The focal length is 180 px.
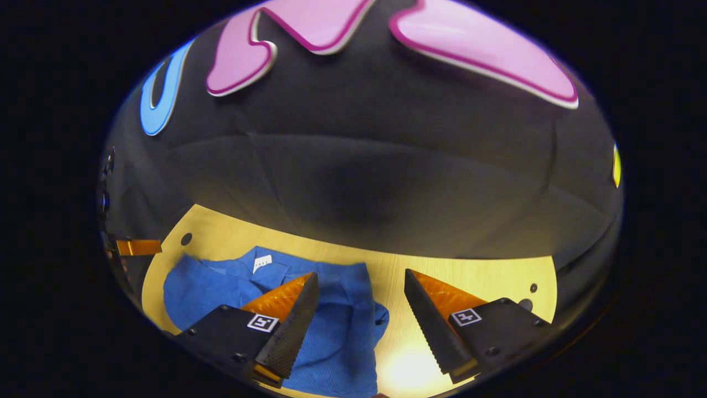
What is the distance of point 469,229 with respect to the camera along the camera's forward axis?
8.14 inches

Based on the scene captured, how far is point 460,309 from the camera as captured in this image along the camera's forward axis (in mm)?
70

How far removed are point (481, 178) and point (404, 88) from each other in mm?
120

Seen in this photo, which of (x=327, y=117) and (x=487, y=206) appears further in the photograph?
(x=487, y=206)

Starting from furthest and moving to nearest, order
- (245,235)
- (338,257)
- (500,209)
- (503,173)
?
(245,235) > (338,257) > (500,209) > (503,173)

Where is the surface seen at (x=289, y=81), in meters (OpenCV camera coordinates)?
(-0.057, -0.118, 0.117)

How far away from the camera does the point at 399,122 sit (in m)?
0.129

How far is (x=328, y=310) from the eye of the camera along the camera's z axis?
21.9 cm

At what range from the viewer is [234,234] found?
37.5 cm

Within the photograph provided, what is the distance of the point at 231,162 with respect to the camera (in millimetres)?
224

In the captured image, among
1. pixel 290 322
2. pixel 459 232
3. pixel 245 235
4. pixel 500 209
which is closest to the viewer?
pixel 290 322

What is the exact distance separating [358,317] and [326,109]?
0.945 feet

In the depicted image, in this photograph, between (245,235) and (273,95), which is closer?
(273,95)

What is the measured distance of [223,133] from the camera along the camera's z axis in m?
0.181

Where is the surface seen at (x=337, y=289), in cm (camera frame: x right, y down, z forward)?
(-2.7, 16.6, 25.3)

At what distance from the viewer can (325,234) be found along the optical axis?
12.53 inches

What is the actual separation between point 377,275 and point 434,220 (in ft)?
0.488

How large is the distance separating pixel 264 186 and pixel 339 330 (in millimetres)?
268

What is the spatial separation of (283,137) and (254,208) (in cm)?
22.4

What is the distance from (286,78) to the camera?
11.5 cm

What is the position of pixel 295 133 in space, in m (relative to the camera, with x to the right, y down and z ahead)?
(-0.059, -0.075, 0.162)

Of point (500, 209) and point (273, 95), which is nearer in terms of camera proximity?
point (273, 95)

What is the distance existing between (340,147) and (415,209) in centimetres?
12.0
